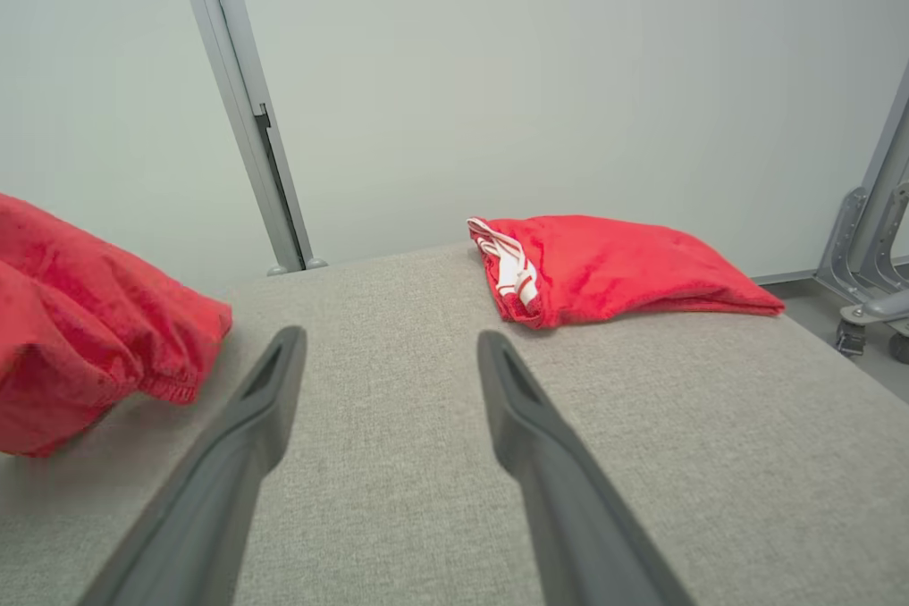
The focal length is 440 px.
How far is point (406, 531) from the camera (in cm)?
20.7
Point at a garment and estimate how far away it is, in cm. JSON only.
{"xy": [4, 313], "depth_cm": 18.9}
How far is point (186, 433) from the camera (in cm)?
27.2
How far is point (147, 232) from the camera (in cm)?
71.2
